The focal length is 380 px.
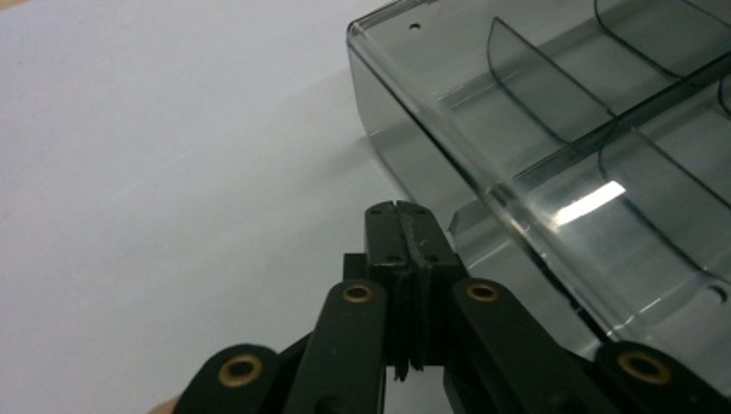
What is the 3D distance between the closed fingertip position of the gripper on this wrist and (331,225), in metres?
0.033

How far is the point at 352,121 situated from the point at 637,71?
0.127 metres

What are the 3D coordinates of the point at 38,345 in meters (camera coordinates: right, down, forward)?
(-0.110, 0.047, 0.125)

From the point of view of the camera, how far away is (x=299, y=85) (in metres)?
0.174

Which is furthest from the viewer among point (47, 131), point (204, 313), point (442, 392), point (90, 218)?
point (47, 131)

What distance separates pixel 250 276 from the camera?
0.131 metres

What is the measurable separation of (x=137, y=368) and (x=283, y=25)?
0.169m

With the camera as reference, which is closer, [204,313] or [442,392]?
[442,392]

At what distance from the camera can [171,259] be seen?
0.137 meters

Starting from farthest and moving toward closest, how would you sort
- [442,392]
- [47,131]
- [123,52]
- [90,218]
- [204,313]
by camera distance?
[123,52], [47,131], [90,218], [204,313], [442,392]

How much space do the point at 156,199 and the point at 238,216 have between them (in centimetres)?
3.7

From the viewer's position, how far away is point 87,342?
12.5 cm

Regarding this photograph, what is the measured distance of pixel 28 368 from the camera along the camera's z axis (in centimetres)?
12.2

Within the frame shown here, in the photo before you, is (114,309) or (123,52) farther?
(123,52)

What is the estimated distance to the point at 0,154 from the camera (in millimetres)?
166

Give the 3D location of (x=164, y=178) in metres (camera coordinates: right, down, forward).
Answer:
(-0.083, -0.012, 0.154)

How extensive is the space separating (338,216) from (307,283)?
2.7 cm

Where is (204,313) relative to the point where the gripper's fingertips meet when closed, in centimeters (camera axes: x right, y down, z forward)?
(-6.4, 2.8, 1.3)

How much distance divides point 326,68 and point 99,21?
5.50 inches

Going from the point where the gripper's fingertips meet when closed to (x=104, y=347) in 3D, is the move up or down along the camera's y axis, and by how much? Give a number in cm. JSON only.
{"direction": "down", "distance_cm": 3.9}

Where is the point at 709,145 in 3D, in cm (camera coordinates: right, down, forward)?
(12.3, -2.2, 13.3)

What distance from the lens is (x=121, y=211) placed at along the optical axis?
0.148 m

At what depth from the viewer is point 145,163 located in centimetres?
15.8

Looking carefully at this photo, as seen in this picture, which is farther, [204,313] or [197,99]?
[197,99]

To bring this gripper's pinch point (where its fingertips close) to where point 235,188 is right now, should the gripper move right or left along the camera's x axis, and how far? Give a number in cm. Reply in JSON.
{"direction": "left", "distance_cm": 6.2}

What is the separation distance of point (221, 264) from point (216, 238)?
11 millimetres

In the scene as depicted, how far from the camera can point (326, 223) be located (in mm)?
139
